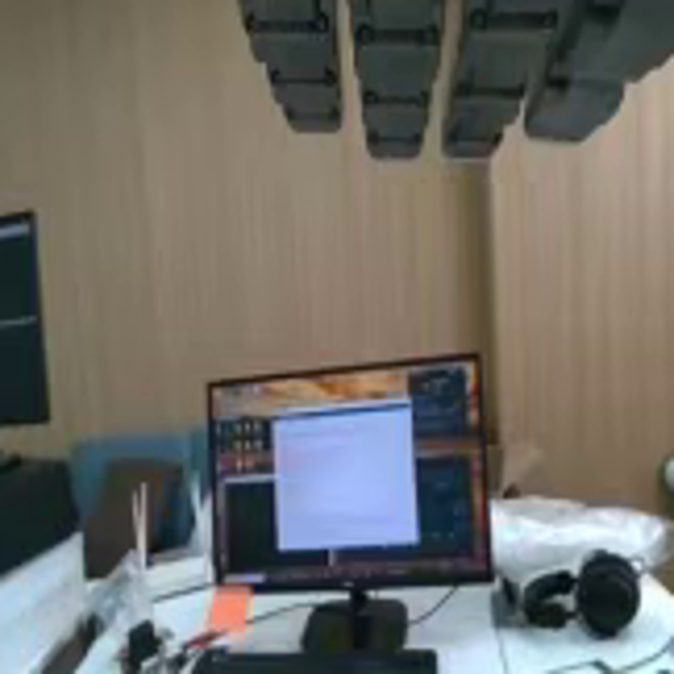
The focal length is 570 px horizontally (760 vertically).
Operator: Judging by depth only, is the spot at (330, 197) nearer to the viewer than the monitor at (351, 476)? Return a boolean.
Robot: False
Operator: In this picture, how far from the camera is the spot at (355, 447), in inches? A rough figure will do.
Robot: Depth: 43in.
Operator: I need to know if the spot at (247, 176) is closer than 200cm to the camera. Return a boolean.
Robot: False
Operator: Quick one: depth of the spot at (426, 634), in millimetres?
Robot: Estimated at 1061mm.
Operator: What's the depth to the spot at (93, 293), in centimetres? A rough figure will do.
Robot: Maybe 291cm.
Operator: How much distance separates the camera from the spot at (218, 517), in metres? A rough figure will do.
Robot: That's 1.13m.
